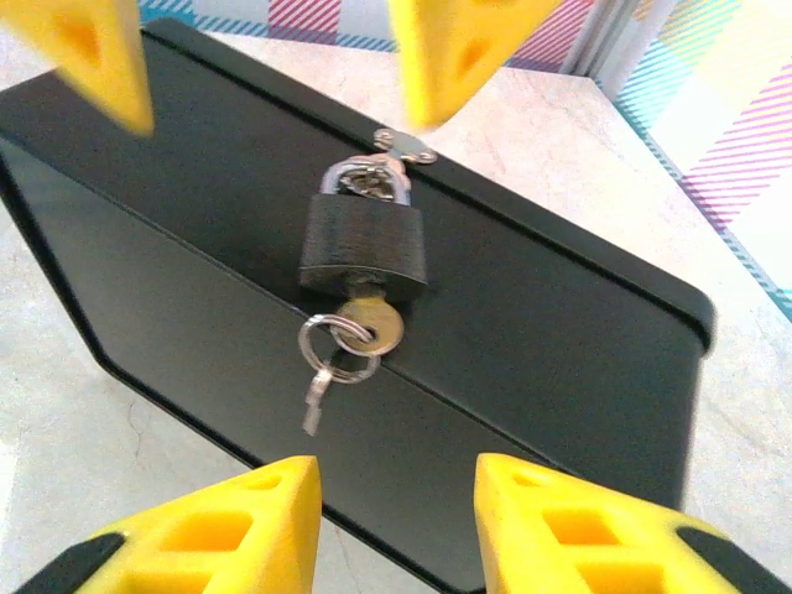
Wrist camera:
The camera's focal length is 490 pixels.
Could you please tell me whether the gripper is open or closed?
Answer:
The gripper is open, with a wide gap between its yellow fingers.
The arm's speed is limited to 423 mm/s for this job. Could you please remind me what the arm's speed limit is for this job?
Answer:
423 mm/s
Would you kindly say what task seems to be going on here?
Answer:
The gripper seems to be getting ready to unlock something.
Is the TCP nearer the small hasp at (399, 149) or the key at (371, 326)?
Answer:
The key.
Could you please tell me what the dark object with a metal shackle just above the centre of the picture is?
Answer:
It is a padlock.
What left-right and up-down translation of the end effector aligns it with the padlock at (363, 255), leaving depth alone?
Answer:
Left: 0 in; up: 1 in.
